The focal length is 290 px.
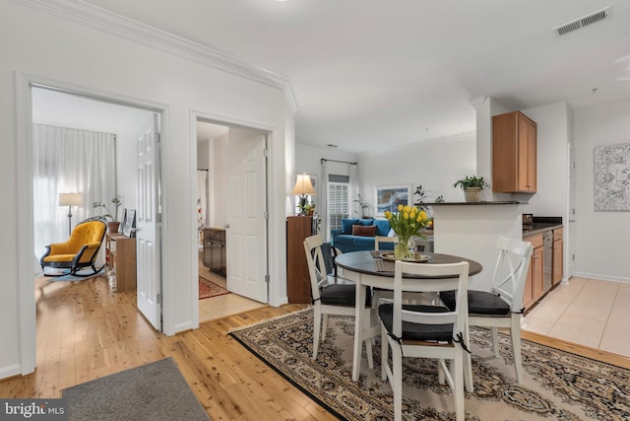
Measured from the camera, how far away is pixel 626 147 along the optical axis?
425 cm

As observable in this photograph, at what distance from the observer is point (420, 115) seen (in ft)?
16.4

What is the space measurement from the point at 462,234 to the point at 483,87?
2070mm

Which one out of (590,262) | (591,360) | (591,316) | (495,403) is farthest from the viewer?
(590,262)

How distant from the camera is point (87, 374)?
2092mm

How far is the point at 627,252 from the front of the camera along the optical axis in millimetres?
4266

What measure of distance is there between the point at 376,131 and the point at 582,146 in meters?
3.40

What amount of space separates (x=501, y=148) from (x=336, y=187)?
4407 mm

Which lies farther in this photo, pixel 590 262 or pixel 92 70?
pixel 590 262

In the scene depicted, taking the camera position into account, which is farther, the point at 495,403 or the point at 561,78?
the point at 561,78

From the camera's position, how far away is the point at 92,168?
5711mm

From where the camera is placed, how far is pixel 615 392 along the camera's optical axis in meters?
1.82

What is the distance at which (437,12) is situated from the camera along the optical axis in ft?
7.59

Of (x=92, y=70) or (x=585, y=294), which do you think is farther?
(x=585, y=294)

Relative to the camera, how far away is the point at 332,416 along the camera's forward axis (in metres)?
1.65

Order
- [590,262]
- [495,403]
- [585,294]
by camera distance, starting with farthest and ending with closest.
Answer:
1. [590,262]
2. [585,294]
3. [495,403]

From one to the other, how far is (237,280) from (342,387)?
2.40 metres

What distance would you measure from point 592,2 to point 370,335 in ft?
10.1

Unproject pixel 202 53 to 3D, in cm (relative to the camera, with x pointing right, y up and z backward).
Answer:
(-111, 154, -283)

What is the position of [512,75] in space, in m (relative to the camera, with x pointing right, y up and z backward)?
(2.38, 1.63, -3.46)

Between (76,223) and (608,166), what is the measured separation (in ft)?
30.4

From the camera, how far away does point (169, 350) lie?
242cm

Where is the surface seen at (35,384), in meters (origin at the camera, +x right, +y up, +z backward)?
(-1.91, -1.19, -1.96)
